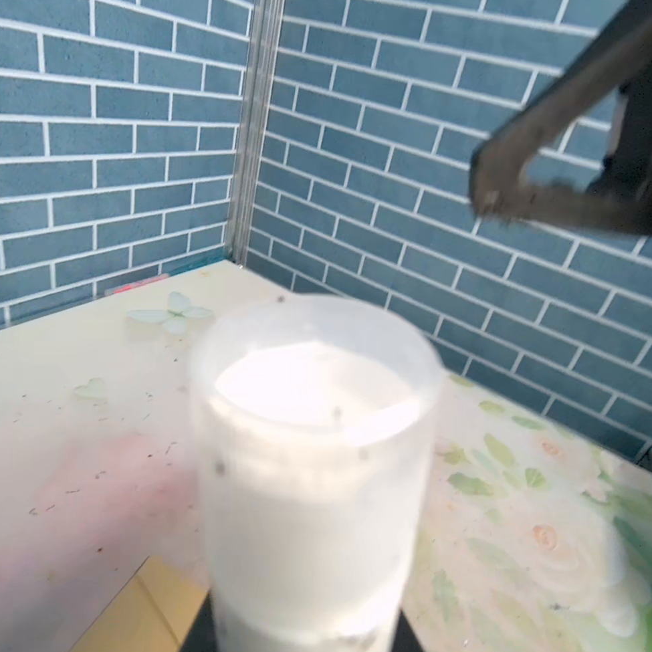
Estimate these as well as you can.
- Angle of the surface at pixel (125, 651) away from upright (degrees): 89°
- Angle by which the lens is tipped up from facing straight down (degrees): 62°
